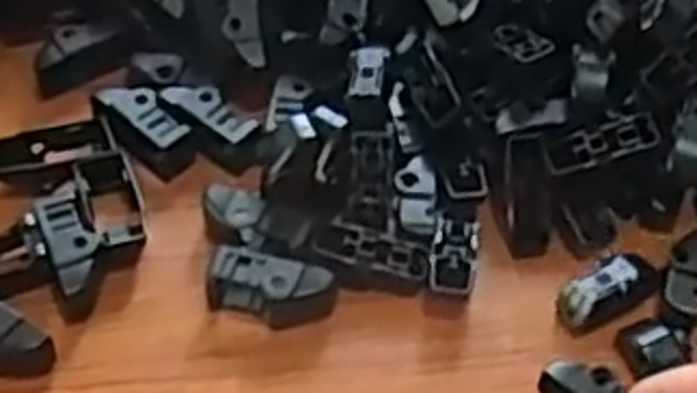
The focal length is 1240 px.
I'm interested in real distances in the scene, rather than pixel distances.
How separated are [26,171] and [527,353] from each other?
22.1 centimetres

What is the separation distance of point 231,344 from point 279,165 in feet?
0.24

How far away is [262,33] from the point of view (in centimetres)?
54.5

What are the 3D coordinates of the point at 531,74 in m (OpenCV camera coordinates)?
(0.081, -0.054, 0.539)

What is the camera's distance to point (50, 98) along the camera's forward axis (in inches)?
22.44

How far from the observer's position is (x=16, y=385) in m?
0.47

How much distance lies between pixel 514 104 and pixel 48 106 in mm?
211

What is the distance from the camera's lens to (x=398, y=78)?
551 mm

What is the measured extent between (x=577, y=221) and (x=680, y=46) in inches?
3.41

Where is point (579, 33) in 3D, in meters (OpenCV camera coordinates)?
(0.100, -0.071, 0.529)

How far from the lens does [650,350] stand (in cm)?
47.8

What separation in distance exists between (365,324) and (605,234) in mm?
107

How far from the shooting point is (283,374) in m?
0.48

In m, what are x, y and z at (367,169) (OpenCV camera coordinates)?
(0.008, -0.012, 0.523)

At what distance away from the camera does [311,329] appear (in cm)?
49.8

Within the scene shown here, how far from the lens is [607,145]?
0.52 meters

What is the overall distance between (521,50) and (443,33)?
4.8 cm

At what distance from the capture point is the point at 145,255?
516 mm
